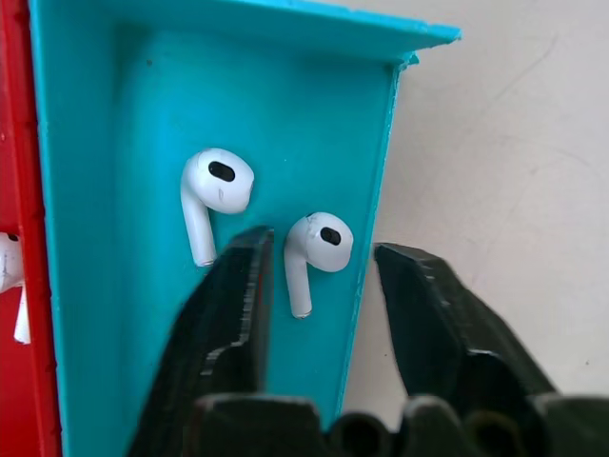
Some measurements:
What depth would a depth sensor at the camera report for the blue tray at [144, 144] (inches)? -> 4.1 inches
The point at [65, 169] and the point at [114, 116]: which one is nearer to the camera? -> The point at [65, 169]
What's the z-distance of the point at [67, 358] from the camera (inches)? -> 3.4 inches
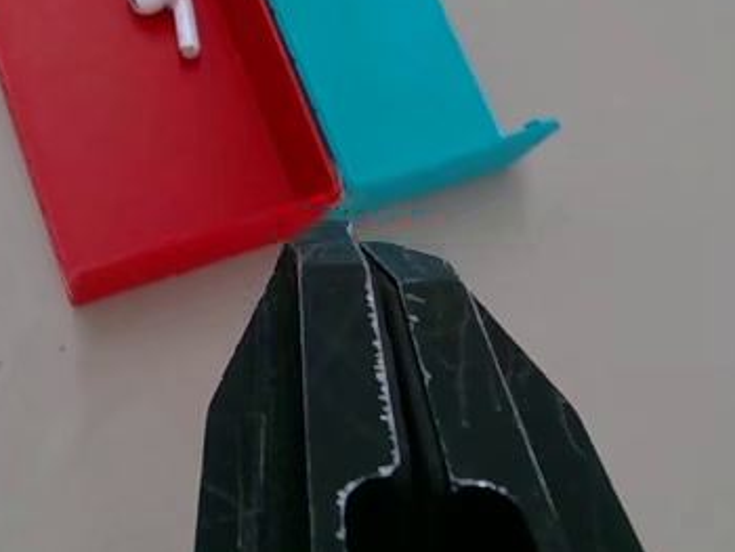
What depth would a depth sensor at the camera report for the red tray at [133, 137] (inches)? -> 9.4 inches
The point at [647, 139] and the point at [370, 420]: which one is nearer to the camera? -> The point at [370, 420]
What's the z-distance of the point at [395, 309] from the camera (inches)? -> 2.9 inches
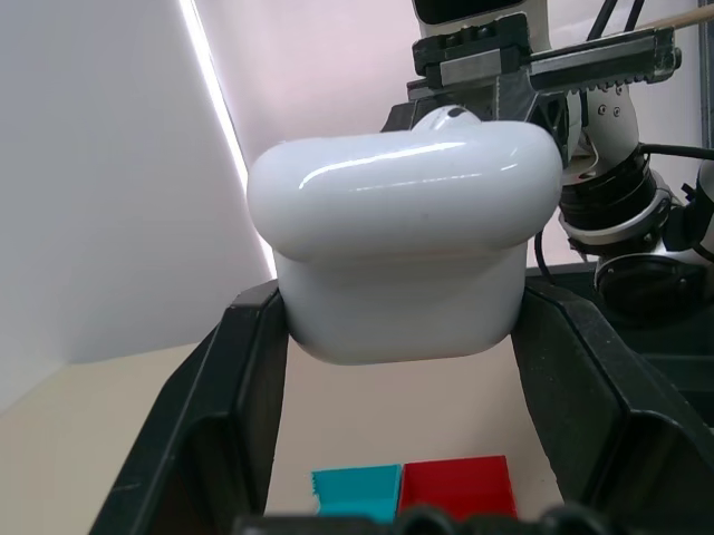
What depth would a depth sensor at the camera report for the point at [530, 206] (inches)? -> 2.7 inches
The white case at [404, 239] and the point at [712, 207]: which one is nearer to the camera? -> The white case at [404, 239]
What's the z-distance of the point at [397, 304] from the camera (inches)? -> 3.4 inches
